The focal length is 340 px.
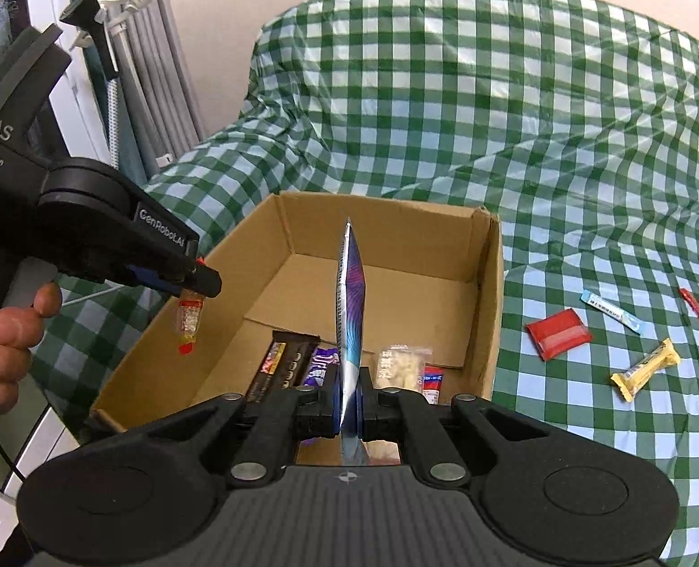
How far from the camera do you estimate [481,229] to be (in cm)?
33.6

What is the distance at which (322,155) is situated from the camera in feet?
2.037

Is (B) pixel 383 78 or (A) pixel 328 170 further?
(A) pixel 328 170

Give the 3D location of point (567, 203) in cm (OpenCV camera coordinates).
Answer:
(35.9, -13.5, 46.5)

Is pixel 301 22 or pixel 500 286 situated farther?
pixel 301 22

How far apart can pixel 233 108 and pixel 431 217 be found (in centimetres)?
81.9

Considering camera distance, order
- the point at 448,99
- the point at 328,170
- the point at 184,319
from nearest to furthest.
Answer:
the point at 184,319, the point at 448,99, the point at 328,170

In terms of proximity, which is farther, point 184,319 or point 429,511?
point 184,319

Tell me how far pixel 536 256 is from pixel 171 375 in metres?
0.486

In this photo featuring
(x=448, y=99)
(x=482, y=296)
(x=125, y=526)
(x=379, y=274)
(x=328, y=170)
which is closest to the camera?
(x=125, y=526)

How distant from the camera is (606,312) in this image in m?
0.345

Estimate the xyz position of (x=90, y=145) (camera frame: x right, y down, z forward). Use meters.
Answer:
(-0.822, -0.448, 0.772)

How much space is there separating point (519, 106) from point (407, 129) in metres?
0.210

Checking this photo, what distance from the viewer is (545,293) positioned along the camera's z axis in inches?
15.43

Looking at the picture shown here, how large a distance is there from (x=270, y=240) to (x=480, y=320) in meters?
0.267

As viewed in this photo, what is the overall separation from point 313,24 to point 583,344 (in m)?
0.708

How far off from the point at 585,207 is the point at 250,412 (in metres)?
0.581

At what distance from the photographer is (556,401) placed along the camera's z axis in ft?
0.931

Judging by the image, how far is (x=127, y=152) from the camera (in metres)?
0.690

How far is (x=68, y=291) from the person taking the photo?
0.936 feet

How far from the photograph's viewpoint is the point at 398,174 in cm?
59.3

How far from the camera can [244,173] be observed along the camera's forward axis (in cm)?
50.8

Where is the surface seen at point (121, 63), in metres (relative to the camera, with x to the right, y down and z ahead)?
(-0.524, -0.516, 0.521)
